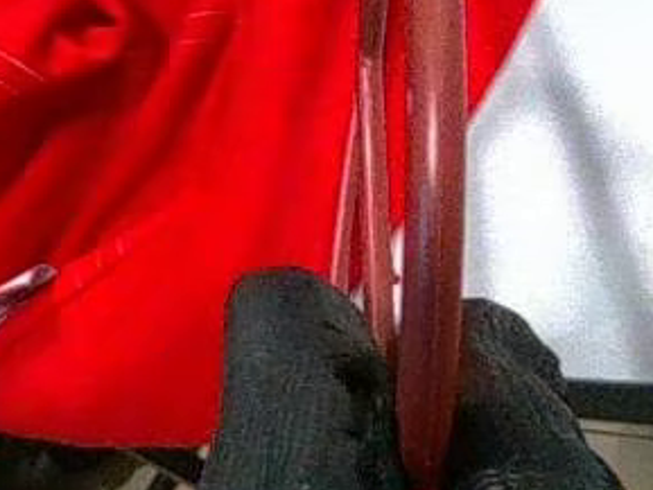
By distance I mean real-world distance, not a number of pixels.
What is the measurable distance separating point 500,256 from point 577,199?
1.8 cm

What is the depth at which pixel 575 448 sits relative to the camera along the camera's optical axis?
0.066 metres

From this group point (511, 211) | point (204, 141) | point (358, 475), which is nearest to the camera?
point (358, 475)

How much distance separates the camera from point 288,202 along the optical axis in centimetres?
21.4

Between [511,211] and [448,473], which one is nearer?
[448,473]

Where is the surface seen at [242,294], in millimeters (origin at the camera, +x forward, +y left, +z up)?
(87, 8, -5)

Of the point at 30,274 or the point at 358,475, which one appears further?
the point at 30,274

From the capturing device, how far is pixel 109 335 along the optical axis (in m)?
0.231

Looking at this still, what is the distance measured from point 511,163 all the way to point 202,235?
82 millimetres

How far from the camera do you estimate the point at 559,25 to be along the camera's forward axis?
0.194 m

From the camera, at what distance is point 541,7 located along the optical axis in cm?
19.9

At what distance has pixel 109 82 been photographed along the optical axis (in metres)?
0.257

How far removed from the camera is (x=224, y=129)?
0.770 feet

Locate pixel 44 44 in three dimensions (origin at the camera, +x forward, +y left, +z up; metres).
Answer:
(0.252, 0.079, 0.056)

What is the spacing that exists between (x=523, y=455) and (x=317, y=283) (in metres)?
0.030

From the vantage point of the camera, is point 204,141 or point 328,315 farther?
point 204,141

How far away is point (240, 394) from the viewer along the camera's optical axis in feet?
0.227

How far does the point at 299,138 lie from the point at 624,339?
0.098 meters

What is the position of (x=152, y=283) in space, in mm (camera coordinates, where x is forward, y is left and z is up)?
(230, 44, -10)

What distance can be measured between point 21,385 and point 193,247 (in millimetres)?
64

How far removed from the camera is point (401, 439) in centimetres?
6.6

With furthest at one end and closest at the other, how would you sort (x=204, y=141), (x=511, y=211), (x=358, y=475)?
(x=204, y=141), (x=511, y=211), (x=358, y=475)

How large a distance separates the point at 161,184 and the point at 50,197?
3.2 centimetres
